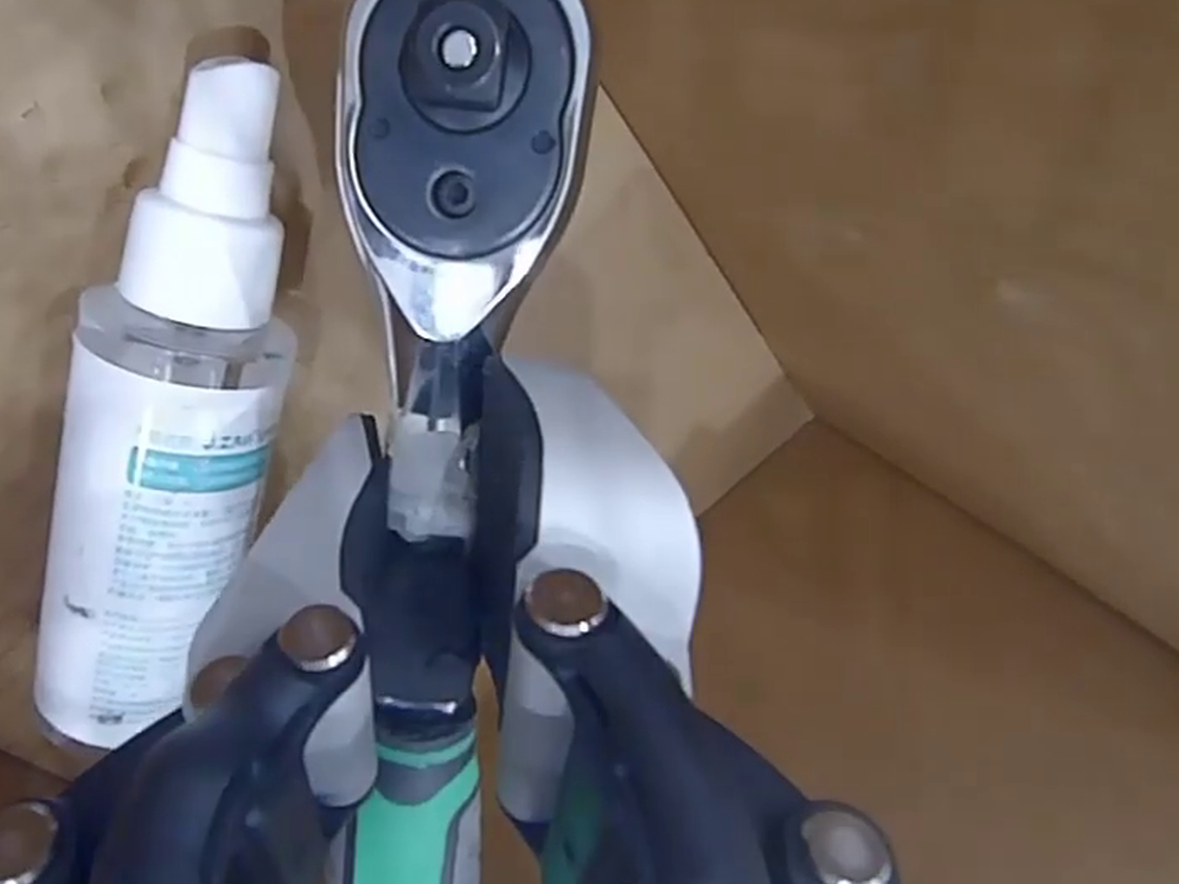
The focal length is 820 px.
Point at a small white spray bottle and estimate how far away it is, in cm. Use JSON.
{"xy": [172, 438], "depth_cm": 14.3}
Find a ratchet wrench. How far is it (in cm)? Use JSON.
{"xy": [458, 135], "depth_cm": 10.3}
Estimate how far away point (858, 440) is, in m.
0.22
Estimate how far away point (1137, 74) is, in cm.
6.7
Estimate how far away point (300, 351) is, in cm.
18.4
